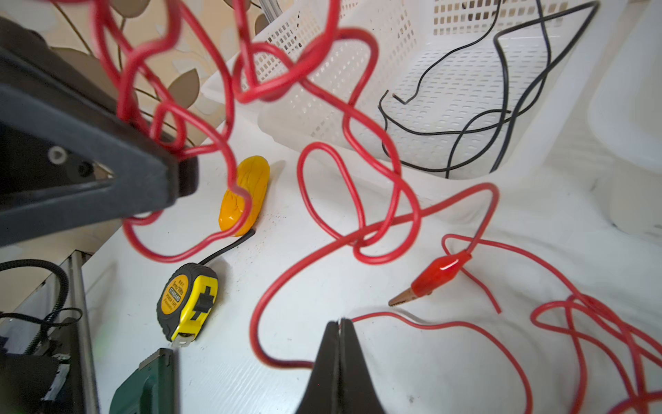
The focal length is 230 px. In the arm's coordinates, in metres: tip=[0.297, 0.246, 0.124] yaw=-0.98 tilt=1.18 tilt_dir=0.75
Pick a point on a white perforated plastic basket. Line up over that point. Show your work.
White perforated plastic basket: at (419, 29)
Going straight down, the gripper lands at: (391, 365)
Gap right in the image ≈ 0.116 m
Gap up in the image ≈ 0.418 m
Image right, in the arm's axes = (cos(yaw), sin(yaw)) = (cos(-0.98), sin(-0.98)) = (0.557, -0.830)
Image up, in the arm's axes = (-sin(yaw), cos(yaw)) = (0.830, 0.557)
Move = gap right × image right + gap up × image up = 0.116 × (0.557, -0.830) + 0.418 × (0.830, 0.557) = (0.412, 0.137) m
Goal = tip + move = (0.297, 0.246) + (0.412, 0.137) = (0.709, 0.383) m
Length of the move = √(0.412² + 0.137²) = 0.434 m
Lined up before the move (within 0.02 m)? 0.434 ≥ 0.02, so no
